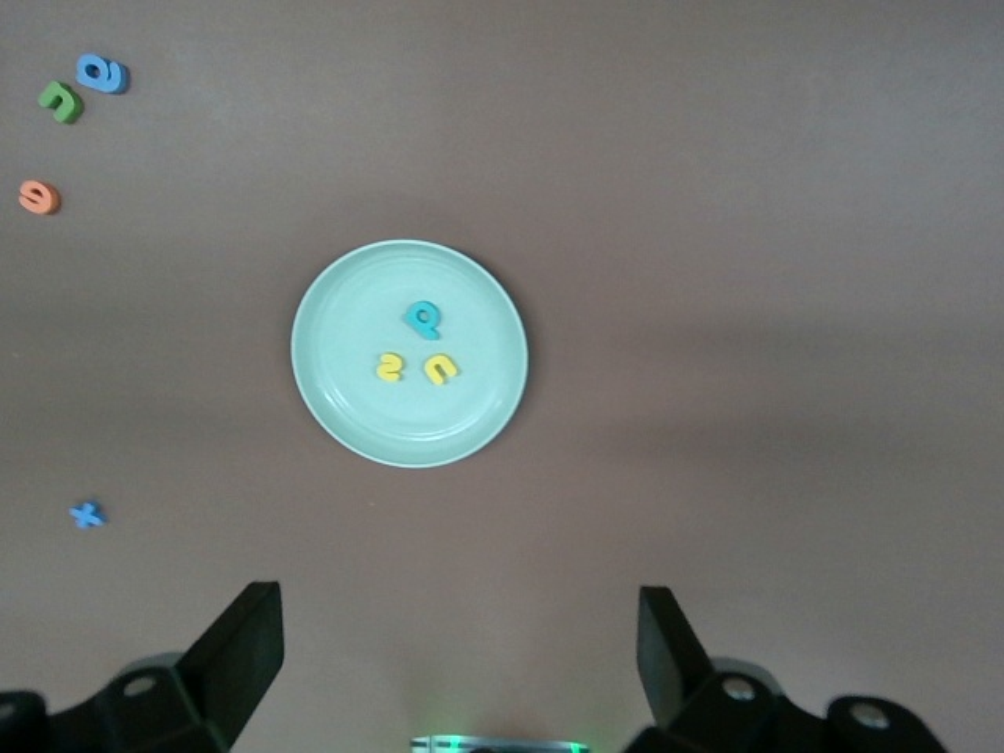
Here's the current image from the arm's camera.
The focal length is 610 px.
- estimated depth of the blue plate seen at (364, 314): 52.0 cm.
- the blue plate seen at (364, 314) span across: 20.0 cm.
